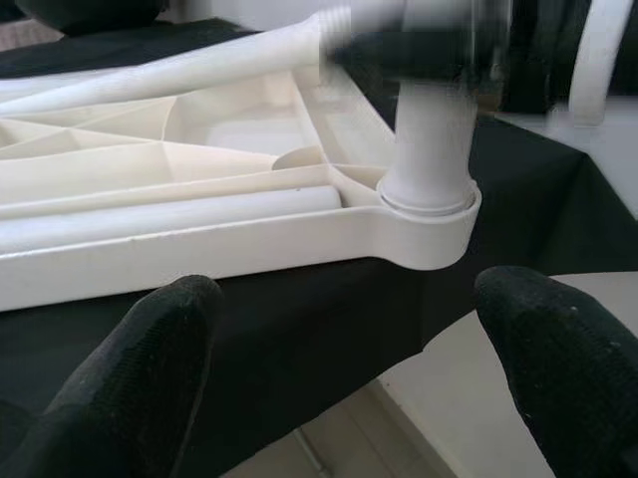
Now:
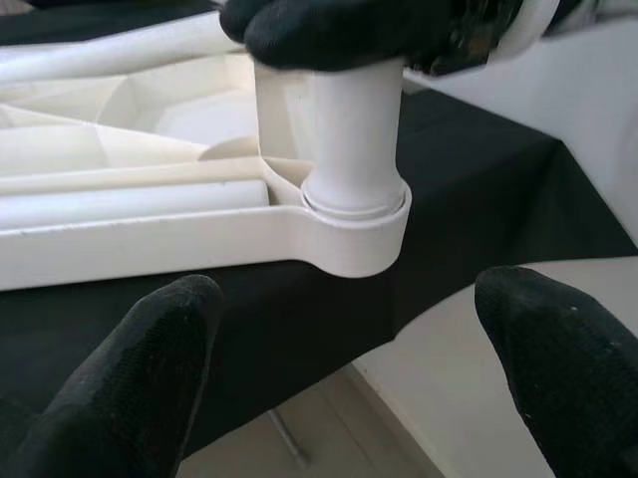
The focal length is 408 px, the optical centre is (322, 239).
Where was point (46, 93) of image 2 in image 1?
[102, 117]
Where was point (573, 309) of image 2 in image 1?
on the gripper
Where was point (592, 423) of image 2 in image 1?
on the gripper
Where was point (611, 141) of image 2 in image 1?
out of view
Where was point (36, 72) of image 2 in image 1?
[90, 98]
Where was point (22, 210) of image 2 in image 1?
[101, 228]
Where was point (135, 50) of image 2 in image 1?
[182, 75]
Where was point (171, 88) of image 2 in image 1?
[218, 110]
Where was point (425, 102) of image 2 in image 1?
hidden
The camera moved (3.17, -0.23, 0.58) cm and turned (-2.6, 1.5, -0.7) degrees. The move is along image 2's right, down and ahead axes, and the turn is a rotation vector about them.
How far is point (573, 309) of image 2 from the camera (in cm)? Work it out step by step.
Same point in image 1: it moves with the camera, so can't triangulate
Estimated depth ~ 7.2 cm
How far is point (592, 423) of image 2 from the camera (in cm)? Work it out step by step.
Same point in image 1: it moves with the camera, so can't triangulate
Estimated depth ~ 6.3 cm
